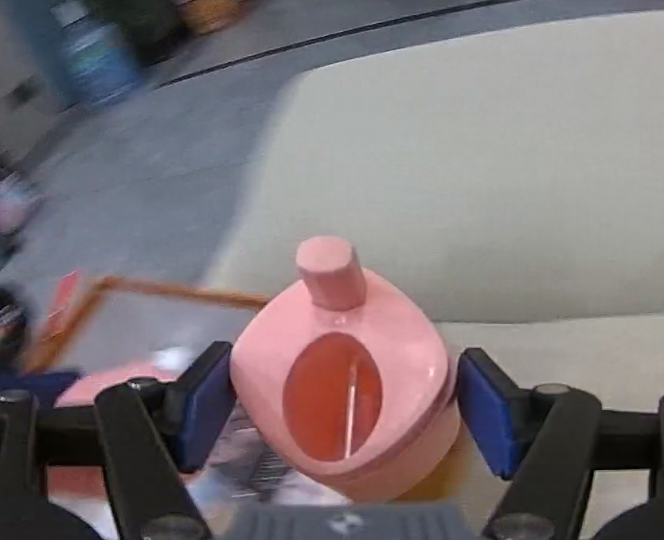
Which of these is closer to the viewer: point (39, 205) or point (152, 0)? point (39, 205)
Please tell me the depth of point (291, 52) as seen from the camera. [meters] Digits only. 2.20
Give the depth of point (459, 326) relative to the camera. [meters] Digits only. 0.45
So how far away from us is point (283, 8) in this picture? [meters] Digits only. 2.76
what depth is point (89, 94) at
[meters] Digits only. 2.75
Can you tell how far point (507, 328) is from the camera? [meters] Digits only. 0.43
